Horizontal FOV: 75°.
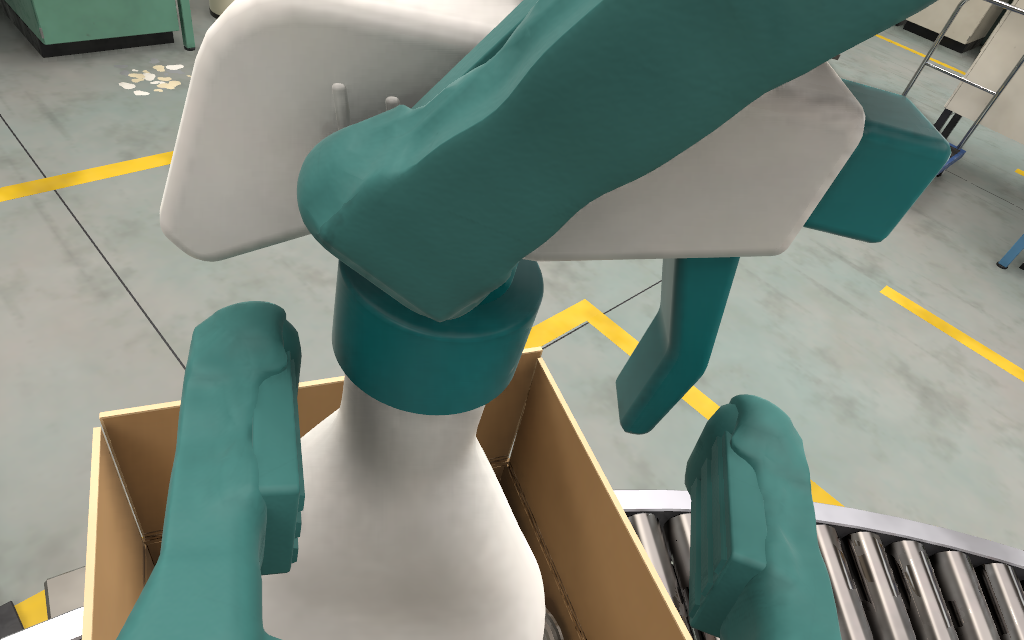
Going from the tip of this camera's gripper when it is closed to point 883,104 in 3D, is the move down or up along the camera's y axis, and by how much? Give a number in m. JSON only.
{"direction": "up", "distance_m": 0.042}

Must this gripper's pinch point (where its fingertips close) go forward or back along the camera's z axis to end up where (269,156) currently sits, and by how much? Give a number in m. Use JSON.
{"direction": "back", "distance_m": 0.042}

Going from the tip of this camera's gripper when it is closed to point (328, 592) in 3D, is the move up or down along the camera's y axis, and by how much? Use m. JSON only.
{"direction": "down", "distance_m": 0.045}

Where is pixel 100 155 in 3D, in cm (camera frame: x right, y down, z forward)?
(-149.6, -59.8, 241.2)

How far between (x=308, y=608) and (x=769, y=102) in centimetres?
14.0

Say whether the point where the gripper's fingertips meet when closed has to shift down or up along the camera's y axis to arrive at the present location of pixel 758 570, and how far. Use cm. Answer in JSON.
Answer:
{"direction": "down", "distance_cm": 2.0}

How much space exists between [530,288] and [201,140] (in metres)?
0.051

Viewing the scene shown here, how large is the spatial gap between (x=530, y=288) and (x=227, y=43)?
54mm

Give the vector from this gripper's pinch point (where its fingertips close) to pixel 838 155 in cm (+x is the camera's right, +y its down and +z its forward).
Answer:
(3.9, -3.3, -4.4)

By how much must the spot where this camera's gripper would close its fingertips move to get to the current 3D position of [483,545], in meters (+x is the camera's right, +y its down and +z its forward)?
(-0.005, 0.036, 0.024)

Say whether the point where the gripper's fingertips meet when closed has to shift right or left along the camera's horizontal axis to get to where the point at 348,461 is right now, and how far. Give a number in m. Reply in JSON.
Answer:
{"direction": "left", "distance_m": 0.030}

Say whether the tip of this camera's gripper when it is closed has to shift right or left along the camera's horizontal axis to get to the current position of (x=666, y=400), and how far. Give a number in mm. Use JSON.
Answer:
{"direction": "right", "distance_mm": 28}

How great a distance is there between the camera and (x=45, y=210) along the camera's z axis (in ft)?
7.045

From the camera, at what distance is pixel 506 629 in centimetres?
16.6

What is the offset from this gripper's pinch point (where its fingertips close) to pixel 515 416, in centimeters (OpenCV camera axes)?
(0.4, 6.1, 39.4)

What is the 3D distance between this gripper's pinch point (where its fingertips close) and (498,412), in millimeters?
385

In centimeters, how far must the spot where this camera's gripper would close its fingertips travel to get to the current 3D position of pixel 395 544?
3.9

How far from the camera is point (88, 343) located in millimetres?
1802

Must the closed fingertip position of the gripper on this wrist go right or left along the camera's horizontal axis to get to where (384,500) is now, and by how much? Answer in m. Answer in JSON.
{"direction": "left", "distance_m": 0.023}

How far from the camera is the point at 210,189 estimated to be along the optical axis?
8.4 centimetres
